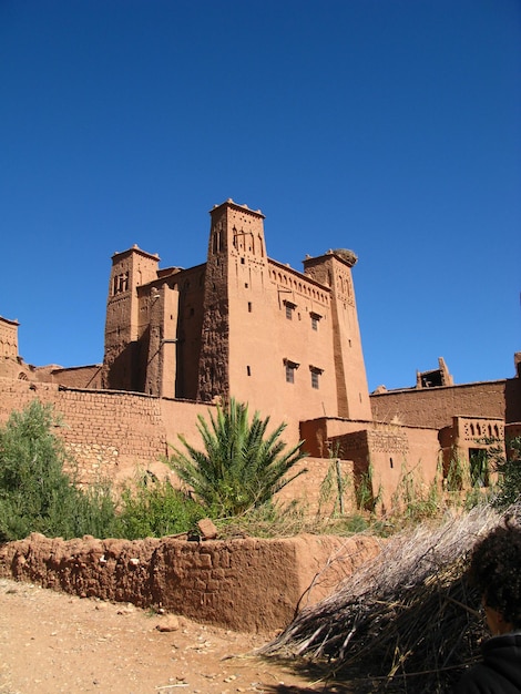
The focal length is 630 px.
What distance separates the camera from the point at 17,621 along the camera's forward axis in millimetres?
6527

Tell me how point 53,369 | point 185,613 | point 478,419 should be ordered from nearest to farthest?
point 185,613, point 478,419, point 53,369

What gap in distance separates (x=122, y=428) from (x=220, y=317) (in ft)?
22.0

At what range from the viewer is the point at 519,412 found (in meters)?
25.4

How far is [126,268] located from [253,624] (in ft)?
67.2

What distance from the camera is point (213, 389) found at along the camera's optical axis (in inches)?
800

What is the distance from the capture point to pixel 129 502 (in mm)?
9477

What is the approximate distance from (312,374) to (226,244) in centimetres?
612

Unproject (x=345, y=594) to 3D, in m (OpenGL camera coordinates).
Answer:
(0.74, -2.16, -5.50)

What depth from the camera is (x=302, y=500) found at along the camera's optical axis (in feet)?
46.2

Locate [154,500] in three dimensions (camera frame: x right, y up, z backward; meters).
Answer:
(-1.55, -2.25, -9.23)

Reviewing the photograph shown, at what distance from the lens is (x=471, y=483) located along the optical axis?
13516 millimetres

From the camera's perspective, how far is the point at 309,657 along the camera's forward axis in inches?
206

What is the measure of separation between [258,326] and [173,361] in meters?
3.28

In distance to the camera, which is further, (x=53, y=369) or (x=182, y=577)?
(x=53, y=369)

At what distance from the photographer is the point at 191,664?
17.2ft

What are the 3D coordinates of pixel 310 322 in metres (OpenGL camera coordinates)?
(2.01, 1.00, -25.14)

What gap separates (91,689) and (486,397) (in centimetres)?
2370

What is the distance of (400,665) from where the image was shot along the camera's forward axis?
4.62m

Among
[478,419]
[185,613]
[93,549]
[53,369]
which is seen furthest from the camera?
[53,369]

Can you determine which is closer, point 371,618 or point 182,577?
point 371,618

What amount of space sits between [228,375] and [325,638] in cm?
1498
